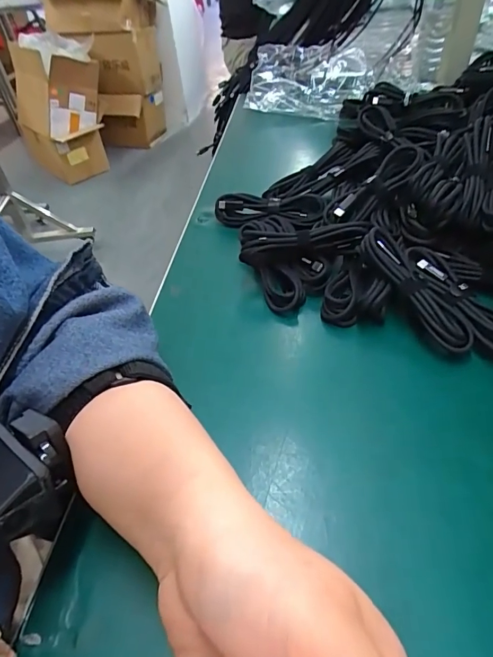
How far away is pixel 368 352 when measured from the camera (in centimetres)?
33.0

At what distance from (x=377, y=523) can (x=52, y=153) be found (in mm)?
2390

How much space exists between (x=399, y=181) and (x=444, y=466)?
259mm

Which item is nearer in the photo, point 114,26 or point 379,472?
point 379,472

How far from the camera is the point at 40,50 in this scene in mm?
1870

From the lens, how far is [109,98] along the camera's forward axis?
2.318 meters

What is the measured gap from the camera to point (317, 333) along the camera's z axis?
350 millimetres

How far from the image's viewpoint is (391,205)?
1.294 feet

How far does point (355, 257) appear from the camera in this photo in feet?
1.250

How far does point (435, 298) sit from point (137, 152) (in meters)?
2.583

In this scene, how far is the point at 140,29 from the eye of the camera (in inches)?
84.38

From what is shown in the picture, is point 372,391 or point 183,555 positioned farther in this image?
point 372,391

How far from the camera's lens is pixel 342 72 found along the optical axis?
0.733 meters

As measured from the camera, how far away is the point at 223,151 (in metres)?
0.697

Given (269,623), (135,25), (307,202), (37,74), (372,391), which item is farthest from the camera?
(135,25)

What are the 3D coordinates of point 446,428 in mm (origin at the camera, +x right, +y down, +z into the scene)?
(128, 64, 270)

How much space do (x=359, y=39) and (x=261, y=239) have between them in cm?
70.1

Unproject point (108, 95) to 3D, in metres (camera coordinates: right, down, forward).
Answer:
(-0.751, -1.267, 2.298)

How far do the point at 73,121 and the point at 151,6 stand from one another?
0.691 m

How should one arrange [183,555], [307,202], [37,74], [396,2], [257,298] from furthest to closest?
[37,74] > [396,2] > [307,202] > [257,298] > [183,555]

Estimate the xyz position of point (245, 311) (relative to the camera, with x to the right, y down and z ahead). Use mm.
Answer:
(-1, -15, 385)

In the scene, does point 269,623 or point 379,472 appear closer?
point 269,623

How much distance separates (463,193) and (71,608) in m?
0.391
